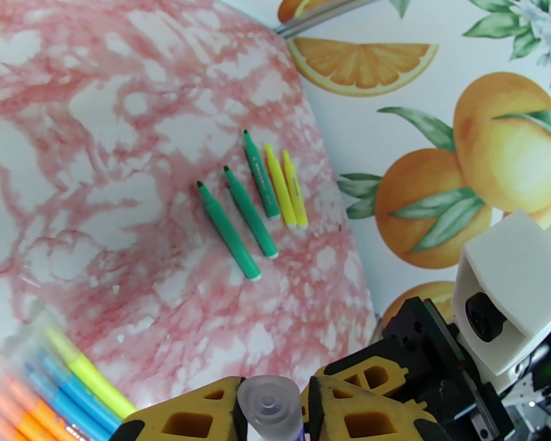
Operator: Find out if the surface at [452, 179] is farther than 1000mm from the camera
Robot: no
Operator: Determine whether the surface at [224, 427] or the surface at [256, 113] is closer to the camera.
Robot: the surface at [224, 427]
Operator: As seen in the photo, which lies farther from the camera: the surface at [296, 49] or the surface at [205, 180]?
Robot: the surface at [296, 49]
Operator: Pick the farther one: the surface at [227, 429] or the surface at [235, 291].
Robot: the surface at [235, 291]
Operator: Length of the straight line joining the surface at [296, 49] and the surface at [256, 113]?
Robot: roughly 354mm
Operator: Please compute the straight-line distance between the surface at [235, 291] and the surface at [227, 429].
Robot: roughly 273mm
